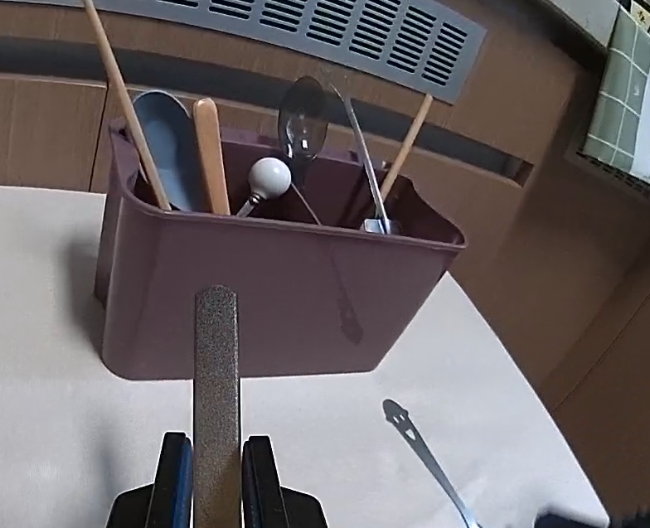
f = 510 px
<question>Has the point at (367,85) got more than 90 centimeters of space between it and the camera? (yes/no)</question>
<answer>No.</answer>
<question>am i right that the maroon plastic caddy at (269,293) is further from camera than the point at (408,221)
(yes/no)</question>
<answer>No.</answer>
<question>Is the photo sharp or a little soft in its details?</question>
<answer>The photo is a little soft, with fine details slightly smeared.</answer>
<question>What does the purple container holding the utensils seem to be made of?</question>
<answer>Plastic</answer>
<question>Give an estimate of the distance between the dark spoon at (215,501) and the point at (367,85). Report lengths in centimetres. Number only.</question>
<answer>36.3</answer>
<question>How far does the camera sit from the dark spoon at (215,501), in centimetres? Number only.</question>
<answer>10.2</answer>
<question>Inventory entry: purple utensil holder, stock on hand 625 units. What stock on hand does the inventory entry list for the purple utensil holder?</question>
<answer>625 units</answer>
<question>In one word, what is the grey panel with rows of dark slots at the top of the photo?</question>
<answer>Vent</answer>
